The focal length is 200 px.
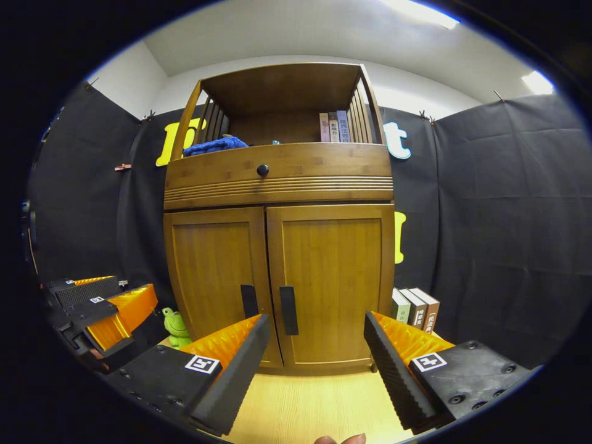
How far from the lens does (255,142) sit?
81.5 centimetres

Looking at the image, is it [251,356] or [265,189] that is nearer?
[251,356]

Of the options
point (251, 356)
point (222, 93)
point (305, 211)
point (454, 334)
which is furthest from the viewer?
point (454, 334)

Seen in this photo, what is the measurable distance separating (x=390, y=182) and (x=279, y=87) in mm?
606

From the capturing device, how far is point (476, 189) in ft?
2.381

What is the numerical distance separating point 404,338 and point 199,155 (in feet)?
1.784

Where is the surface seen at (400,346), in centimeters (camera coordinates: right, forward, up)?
(5.6, 7.7, -7.9)

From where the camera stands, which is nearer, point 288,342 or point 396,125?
point 288,342

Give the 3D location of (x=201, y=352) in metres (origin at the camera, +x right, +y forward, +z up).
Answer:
(-0.056, 0.079, -0.082)

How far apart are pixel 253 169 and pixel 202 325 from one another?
498 millimetres

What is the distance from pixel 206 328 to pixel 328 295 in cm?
36.9

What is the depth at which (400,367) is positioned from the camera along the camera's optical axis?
0.191 ft

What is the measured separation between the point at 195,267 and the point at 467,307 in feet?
4.306

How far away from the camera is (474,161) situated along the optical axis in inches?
28.10

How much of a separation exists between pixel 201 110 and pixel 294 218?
40.41 inches

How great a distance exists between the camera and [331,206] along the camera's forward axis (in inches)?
16.10

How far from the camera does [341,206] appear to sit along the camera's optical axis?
40.7 centimetres

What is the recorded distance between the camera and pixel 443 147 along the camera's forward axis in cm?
93.7

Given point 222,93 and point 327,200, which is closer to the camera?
point 327,200

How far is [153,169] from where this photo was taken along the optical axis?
84.1 centimetres

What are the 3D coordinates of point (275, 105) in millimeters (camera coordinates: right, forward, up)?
(-103, 743, 591)

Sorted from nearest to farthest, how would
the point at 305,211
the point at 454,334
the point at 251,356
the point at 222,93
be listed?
the point at 251,356 → the point at 305,211 → the point at 222,93 → the point at 454,334

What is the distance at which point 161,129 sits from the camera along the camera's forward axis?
2.776 ft
